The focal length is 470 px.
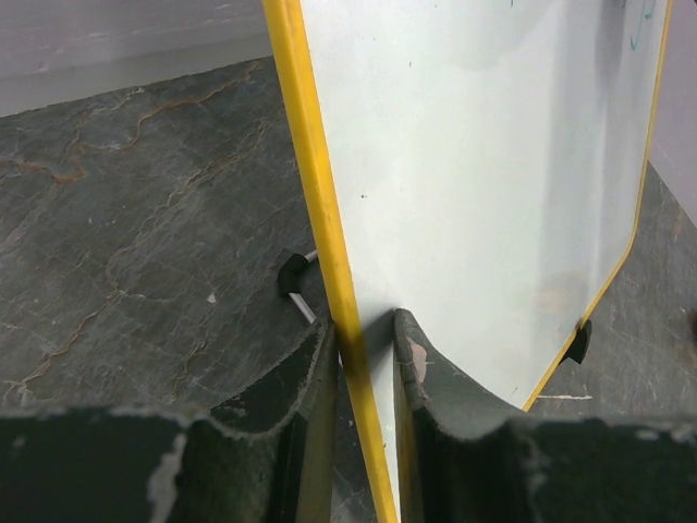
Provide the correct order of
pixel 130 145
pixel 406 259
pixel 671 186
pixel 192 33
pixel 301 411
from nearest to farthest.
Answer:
pixel 301 411 < pixel 406 259 < pixel 130 145 < pixel 192 33 < pixel 671 186

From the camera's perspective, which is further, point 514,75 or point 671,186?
point 671,186

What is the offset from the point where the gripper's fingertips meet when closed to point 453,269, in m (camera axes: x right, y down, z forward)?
(0.033, -0.016, 0.020)

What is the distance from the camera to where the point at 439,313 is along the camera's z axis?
16.8 cm

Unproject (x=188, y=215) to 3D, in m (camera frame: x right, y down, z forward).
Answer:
(-0.083, -0.024, 0.250)

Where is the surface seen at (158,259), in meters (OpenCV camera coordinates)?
(-0.093, -0.001, 0.234)

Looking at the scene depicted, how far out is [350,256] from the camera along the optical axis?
124 mm

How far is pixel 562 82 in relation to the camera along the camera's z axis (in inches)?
7.90

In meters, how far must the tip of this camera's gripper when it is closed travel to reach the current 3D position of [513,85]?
0.103

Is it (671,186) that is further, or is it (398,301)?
(671,186)

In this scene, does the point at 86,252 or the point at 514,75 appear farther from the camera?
the point at 86,252

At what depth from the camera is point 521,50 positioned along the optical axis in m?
0.169

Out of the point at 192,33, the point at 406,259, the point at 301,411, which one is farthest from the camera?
the point at 192,33

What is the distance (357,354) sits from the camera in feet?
0.348

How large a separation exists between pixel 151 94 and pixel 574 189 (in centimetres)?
23.6

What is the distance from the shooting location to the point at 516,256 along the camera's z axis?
21.0cm

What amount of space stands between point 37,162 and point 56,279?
2.30 inches

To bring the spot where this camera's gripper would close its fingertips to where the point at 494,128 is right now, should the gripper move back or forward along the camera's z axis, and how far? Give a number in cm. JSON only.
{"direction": "forward", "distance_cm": 2.0}

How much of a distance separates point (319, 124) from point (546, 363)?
0.233m

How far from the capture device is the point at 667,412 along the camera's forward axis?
384 mm

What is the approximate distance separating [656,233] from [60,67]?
54.8cm

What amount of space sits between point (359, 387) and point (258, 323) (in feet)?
0.544

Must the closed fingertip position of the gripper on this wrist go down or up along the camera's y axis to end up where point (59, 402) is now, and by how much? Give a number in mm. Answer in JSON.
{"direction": "down", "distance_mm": 38}

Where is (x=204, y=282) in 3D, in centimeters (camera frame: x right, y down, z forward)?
(-7.2, 1.1, 24.1)

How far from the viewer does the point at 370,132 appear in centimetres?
12.1

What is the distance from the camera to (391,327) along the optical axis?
0.475ft

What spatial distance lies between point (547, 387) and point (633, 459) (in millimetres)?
329
